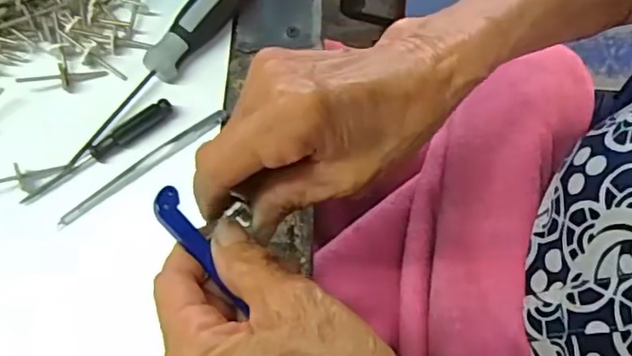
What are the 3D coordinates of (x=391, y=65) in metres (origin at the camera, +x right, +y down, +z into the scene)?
(0.030, -0.045, 0.234)

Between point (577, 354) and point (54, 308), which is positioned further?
point (54, 308)

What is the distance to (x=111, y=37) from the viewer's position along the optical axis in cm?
35.1

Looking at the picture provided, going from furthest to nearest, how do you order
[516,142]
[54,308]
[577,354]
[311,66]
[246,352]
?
[516,142] > [54,308] > [577,354] > [311,66] > [246,352]

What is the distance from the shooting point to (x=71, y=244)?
31.2 centimetres

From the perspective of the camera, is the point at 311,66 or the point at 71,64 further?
the point at 71,64

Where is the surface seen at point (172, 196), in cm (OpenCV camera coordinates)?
(-5.8, 0.7, 23.6)

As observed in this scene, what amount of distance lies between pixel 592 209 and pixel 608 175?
0.057 feet

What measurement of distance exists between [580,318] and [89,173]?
0.257 metres

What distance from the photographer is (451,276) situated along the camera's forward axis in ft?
1.047

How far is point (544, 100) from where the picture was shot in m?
0.364

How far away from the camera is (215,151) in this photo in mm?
221

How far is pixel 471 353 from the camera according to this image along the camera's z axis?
12.02 inches

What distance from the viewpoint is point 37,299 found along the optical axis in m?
0.302

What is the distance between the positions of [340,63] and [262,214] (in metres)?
0.070

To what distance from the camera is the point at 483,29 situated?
0.251 meters

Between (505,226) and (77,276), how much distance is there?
0.766 ft

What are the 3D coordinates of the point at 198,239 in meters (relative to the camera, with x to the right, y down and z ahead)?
(-0.047, 0.025, 0.234)

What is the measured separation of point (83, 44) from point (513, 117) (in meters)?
0.262

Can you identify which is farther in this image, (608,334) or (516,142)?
(516,142)

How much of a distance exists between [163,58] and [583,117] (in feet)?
0.893

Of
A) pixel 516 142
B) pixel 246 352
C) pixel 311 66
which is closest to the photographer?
pixel 246 352

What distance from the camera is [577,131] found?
39.1cm
